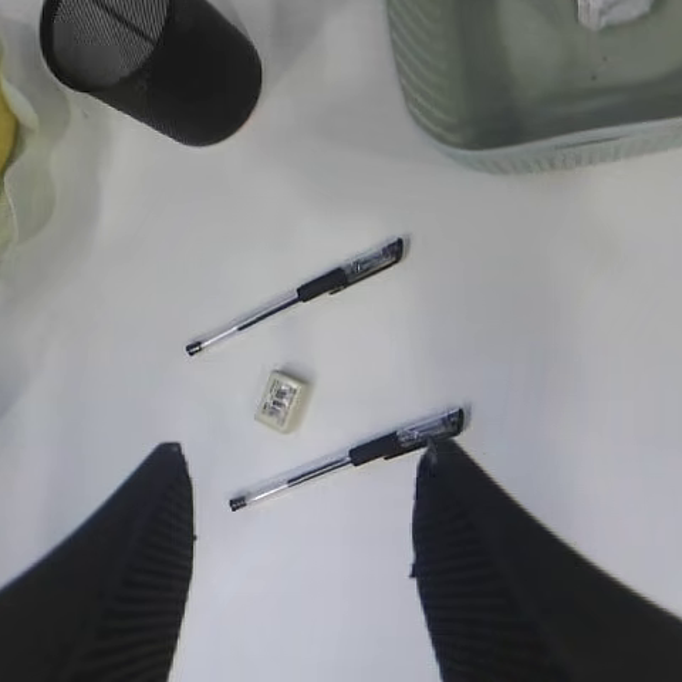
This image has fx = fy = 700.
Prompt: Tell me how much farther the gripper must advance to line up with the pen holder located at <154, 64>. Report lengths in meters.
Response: 0.270 m.

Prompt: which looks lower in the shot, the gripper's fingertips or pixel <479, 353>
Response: The gripper's fingertips.

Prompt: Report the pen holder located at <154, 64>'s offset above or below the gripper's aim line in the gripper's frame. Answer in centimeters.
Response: Up by 4.2 cm.

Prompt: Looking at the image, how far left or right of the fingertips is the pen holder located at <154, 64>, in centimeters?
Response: Left by 6.6 cm.

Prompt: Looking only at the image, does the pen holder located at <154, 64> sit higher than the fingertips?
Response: Yes.

